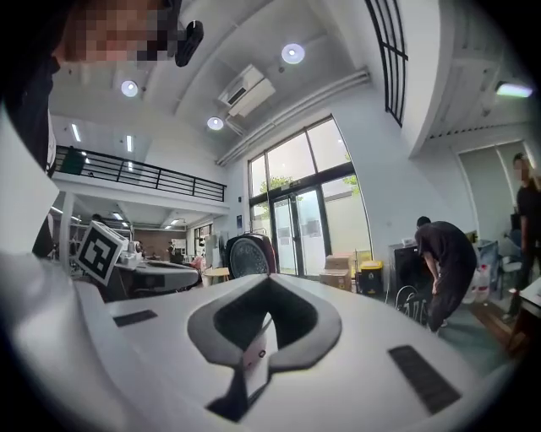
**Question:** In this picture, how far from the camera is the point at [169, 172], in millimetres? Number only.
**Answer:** 3453

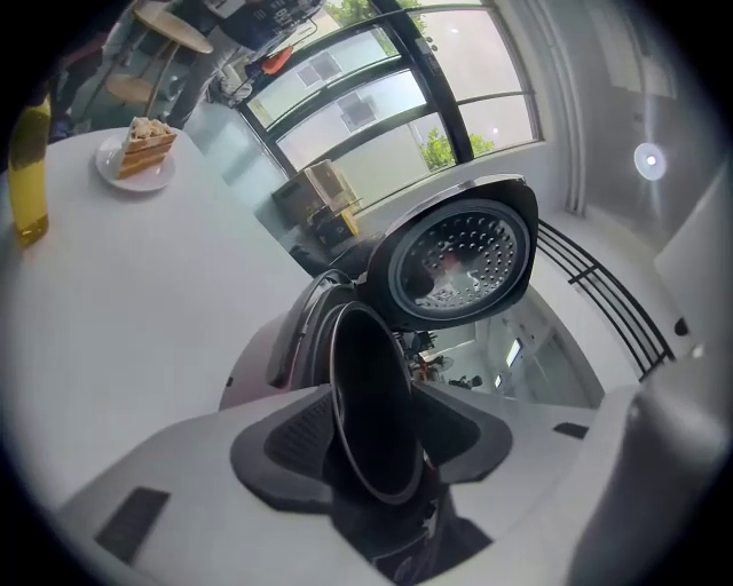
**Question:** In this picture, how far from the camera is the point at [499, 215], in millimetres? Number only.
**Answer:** 170

